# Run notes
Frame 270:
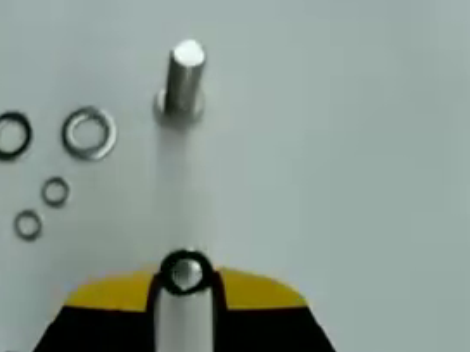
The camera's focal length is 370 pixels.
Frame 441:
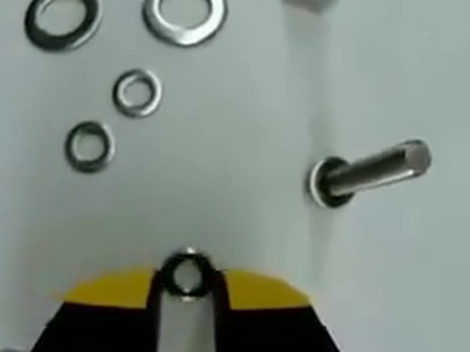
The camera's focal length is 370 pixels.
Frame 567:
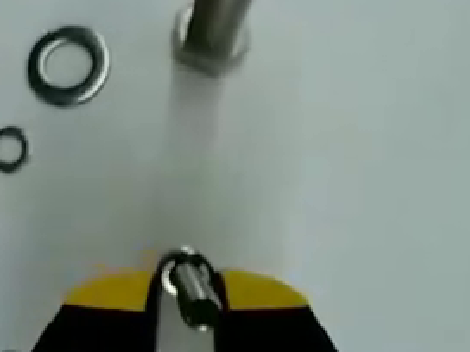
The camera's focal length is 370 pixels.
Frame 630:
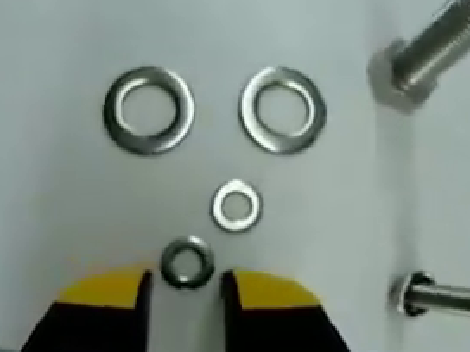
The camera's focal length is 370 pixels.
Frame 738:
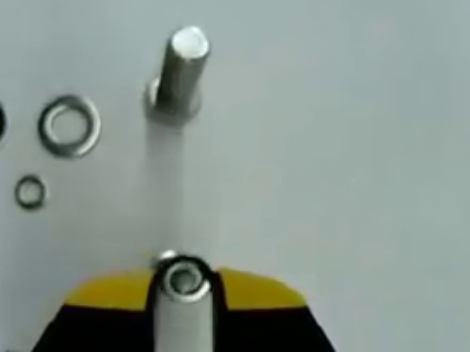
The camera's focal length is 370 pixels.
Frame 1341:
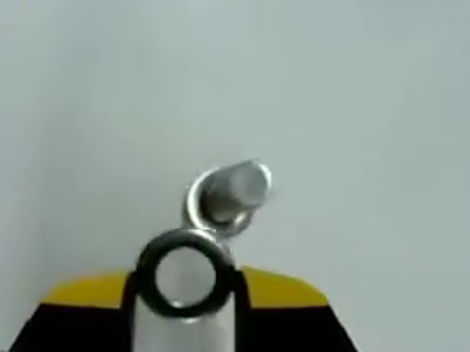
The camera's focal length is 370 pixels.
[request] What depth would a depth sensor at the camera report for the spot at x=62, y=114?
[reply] The camera depth at the spot at x=62, y=114 is 190 millimetres.
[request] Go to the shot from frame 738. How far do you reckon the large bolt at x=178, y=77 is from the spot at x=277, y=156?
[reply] The real-world distance between the large bolt at x=178, y=77 and the spot at x=277, y=156 is approximately 84 millimetres.
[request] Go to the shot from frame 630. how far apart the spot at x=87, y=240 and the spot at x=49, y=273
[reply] A straight line from the spot at x=87, y=240 to the spot at x=49, y=273 would be 20 millimetres long.
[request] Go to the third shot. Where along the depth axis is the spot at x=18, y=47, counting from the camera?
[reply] The spot at x=18, y=47 is at a depth of 130 millimetres.
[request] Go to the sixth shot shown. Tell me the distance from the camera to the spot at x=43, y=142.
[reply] The spot at x=43, y=142 appears at a camera distance of 184 millimetres.
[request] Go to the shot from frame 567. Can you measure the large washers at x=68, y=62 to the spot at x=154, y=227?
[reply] The segment joining the large washers at x=68, y=62 and the spot at x=154, y=227 has a length of 76 millimetres.
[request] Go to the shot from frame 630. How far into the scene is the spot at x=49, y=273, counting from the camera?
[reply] From where the picture was taken, the spot at x=49, y=273 is about 122 millimetres away.
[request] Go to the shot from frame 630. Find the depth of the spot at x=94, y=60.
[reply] The spot at x=94, y=60 sits 138 millimetres from the camera.
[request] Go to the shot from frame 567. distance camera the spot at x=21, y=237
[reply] The spot at x=21, y=237 has a depth from the camera of 126 millimetres.
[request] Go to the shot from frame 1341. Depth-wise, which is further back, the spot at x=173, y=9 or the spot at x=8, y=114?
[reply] Of the spot at x=173, y=9 and the spot at x=8, y=114, the more distant from the viewpoint is the spot at x=173, y=9.
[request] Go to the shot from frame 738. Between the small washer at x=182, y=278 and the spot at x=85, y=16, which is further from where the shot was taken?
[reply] Seen from the camera, of the spot at x=85, y=16 and the small washer at x=182, y=278 the further one is the spot at x=85, y=16.
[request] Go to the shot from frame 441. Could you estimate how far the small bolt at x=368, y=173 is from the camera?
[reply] The camera is separated from the small bolt at x=368, y=173 by 105 millimetres.
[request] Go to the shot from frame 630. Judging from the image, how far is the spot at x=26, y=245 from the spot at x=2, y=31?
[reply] The actual distance between the spot at x=26, y=245 and the spot at x=2, y=31 is close to 99 millimetres.
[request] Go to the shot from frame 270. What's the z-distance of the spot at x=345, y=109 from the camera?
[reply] The picture puts the spot at x=345, y=109 at a depth of 267 millimetres.
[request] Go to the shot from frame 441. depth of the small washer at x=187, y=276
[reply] Relative to the camera, the small washer at x=187, y=276 sits at a depth of 128 millimetres.
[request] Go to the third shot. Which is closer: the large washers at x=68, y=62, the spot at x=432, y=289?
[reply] Comparing how far the large washers at x=68, y=62 and the spot at x=432, y=289 are from the camera, the nearer is the large washers at x=68, y=62.
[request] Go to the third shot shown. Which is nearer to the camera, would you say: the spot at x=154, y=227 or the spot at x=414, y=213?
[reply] Of the spot at x=154, y=227 and the spot at x=414, y=213, the shallower in depth is the spot at x=154, y=227.
